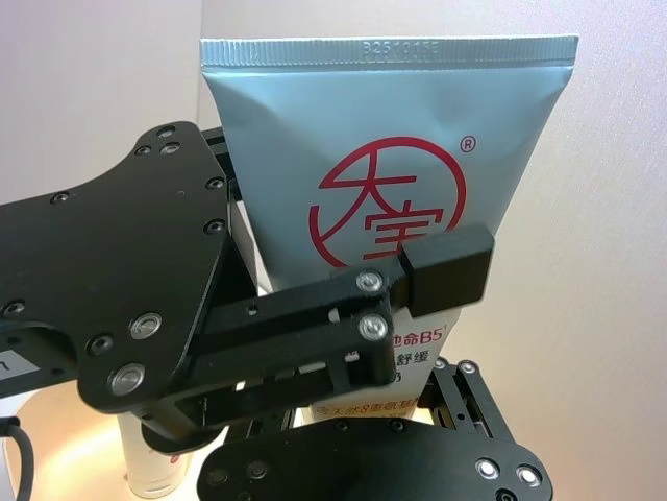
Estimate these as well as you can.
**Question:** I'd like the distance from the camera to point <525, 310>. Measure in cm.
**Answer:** 35.7 centimeters

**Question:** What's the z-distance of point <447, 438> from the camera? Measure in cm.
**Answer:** 11.6 centimeters

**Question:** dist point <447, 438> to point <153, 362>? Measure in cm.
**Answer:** 8.6 centimeters

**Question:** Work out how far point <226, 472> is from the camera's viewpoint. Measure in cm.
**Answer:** 10.9 centimeters

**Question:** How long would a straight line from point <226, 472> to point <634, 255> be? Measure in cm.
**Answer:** 31.0 centimeters

